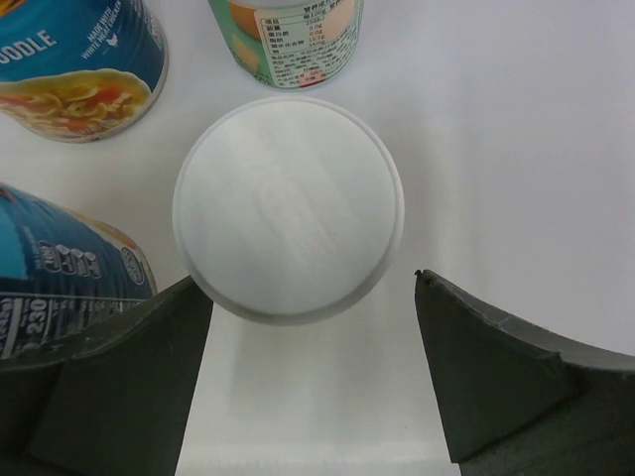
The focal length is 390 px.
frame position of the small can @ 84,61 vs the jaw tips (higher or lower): higher
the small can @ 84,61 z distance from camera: 14.1 centimetres
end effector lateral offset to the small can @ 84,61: left 8.4 centimetres
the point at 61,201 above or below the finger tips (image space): above
